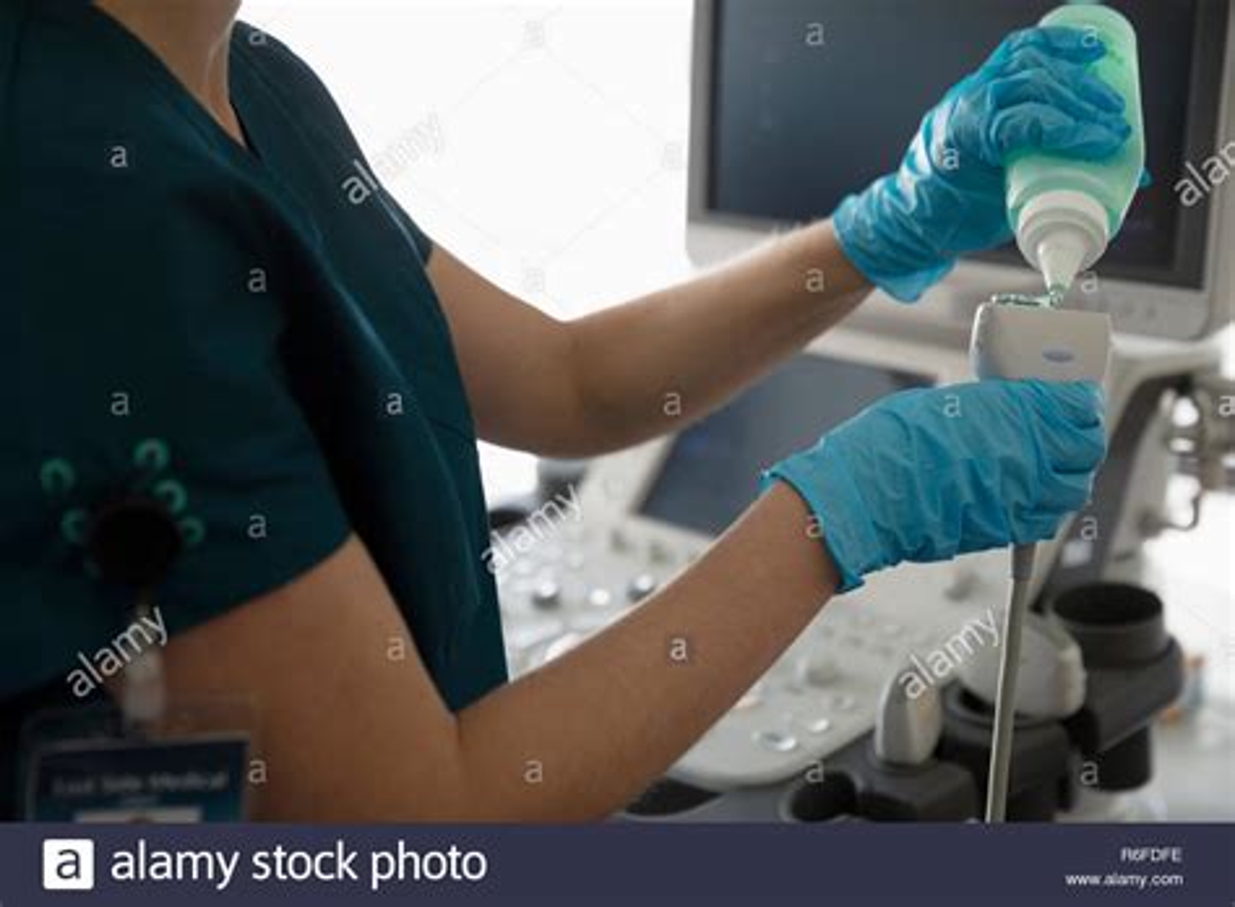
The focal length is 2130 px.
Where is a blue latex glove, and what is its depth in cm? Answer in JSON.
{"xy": [952, 473], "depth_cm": 107.9}
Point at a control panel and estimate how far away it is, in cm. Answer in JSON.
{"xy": [795, 681], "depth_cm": 142.8}
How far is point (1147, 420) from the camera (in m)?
1.486
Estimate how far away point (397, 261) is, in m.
1.175
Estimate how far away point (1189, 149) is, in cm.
133.8
